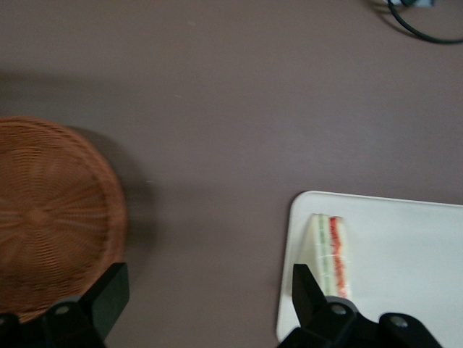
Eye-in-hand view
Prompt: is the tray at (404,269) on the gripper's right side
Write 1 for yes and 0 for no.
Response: 1

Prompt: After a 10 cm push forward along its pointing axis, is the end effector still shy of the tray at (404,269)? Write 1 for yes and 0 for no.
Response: 1

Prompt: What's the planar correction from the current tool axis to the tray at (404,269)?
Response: 29.7 cm right; 14.6 cm down

